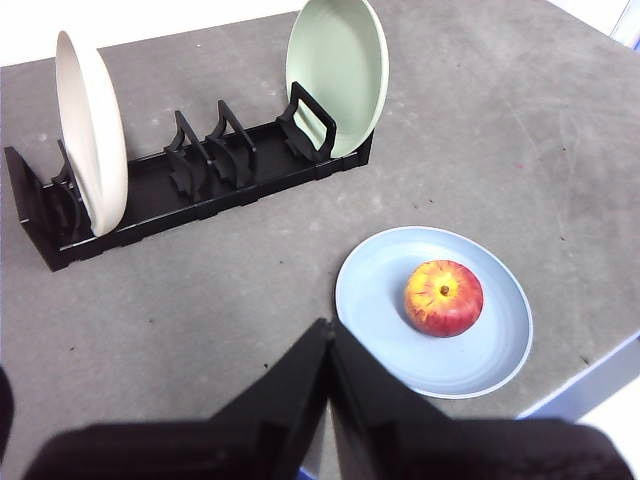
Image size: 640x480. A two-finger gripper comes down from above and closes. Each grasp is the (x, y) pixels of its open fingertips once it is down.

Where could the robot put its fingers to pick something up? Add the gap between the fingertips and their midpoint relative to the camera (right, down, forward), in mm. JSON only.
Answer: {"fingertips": [[399, 281], [483, 324]], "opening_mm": 90, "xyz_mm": [113, 62, 457]}

